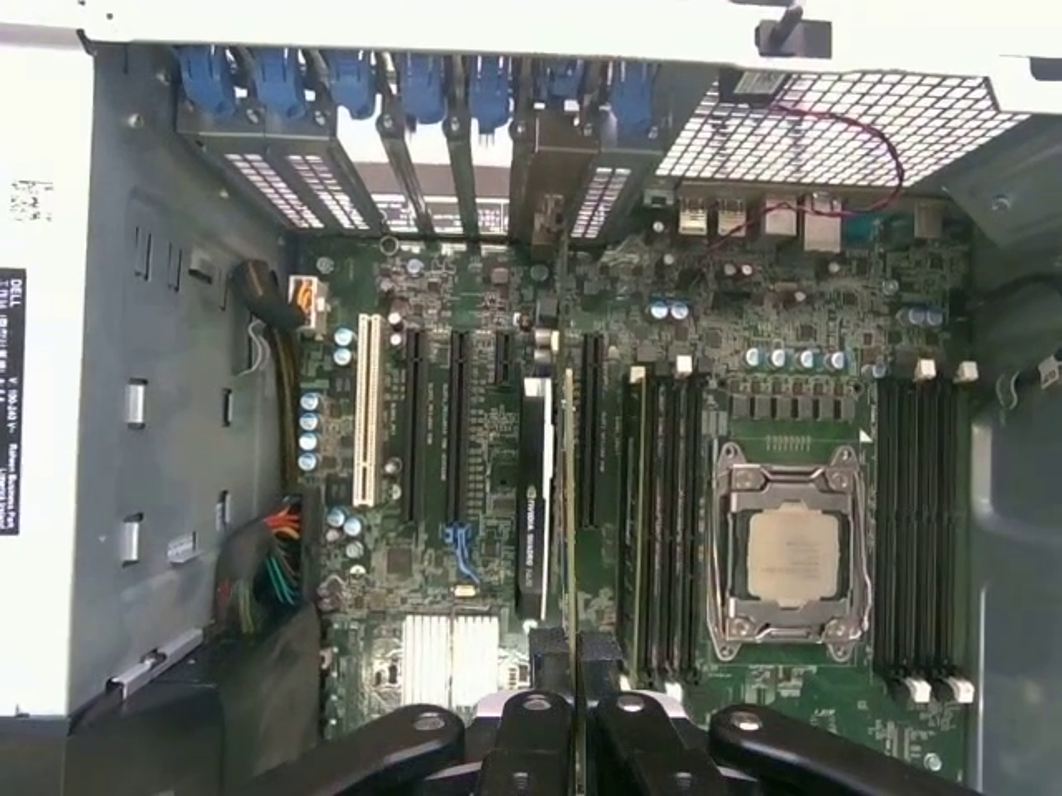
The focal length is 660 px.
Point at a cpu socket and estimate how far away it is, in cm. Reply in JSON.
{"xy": [787, 534], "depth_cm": 30.5}
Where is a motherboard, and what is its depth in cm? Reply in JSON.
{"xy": [672, 443], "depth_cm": 30.8}
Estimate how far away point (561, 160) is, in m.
0.208
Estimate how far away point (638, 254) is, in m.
0.312
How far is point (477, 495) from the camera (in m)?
0.306
